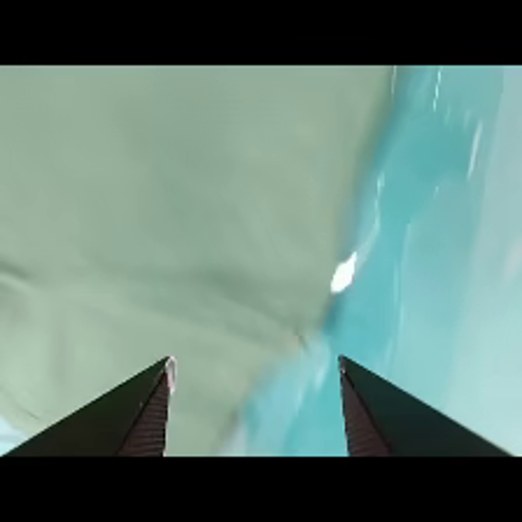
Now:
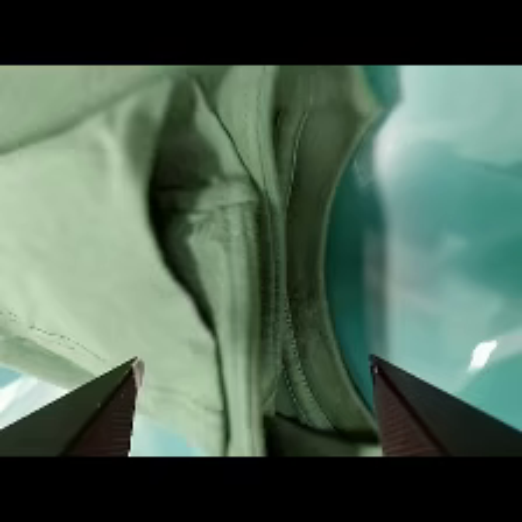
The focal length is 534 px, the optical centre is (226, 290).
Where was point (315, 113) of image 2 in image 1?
out of view
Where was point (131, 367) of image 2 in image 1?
on the gripper
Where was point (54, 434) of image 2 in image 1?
on the gripper
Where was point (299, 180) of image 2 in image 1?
out of view
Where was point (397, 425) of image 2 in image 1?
on the gripper
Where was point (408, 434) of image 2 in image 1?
on the gripper
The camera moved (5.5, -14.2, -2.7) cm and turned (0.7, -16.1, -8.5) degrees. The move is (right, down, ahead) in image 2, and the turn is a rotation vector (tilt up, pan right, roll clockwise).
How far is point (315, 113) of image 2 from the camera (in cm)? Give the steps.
In image 1: out of view, so can't triangulate
Estimated depth ≈ 19.8 cm
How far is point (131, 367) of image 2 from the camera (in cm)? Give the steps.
In image 1: it moves with the camera, so can't triangulate
Estimated depth ≈ 16.0 cm
